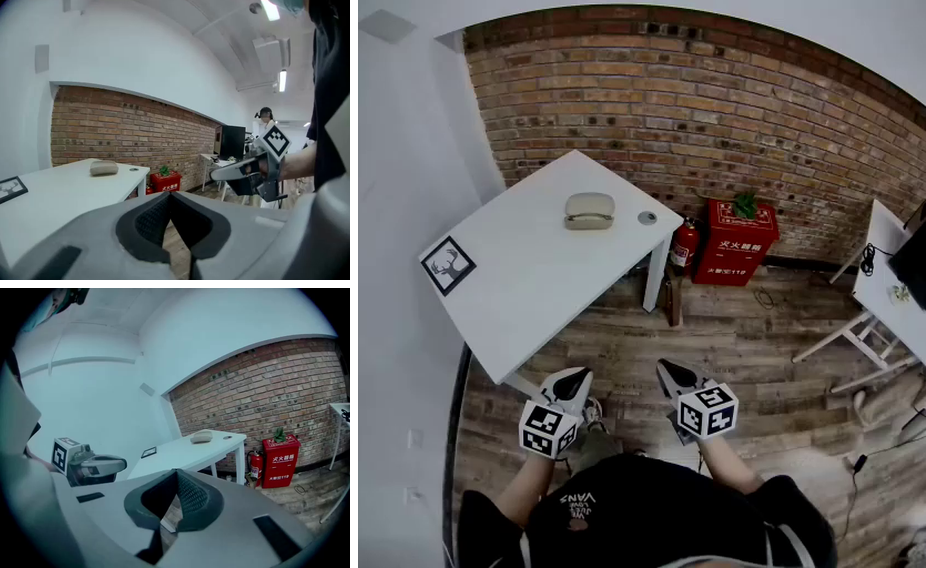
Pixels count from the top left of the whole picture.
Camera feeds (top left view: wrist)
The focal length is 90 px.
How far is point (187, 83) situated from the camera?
1297 mm

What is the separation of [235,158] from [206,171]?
785mm

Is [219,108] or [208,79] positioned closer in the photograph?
[208,79]

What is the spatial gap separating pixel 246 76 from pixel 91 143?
412.0 cm

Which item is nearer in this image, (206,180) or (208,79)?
(208,79)

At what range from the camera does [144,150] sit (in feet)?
3.506

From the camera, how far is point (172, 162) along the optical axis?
1.331 meters

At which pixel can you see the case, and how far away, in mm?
[103, 168], 426 mm

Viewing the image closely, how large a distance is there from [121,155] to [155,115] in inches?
24.26

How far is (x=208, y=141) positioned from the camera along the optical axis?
1903 millimetres

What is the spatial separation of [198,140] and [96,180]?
1555 mm

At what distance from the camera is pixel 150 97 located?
38.60 inches

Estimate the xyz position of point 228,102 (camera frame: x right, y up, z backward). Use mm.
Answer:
(1427, 1007, -2269)

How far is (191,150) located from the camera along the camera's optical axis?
1.585 m

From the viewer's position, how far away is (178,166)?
1401mm

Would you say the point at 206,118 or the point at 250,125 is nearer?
the point at 206,118

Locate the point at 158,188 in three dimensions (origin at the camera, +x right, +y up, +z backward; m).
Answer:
(-0.185, -0.537, -0.962)

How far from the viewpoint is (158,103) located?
1.156 metres
